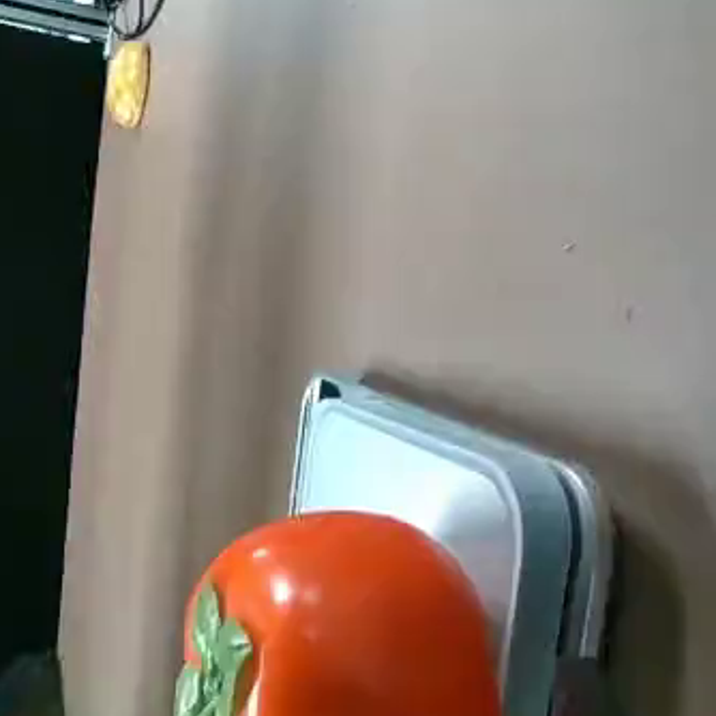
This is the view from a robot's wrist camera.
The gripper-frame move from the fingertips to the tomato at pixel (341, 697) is 0.5 centimetres to the right, 0.9 centimetres down and 0.3 centimetres forward.
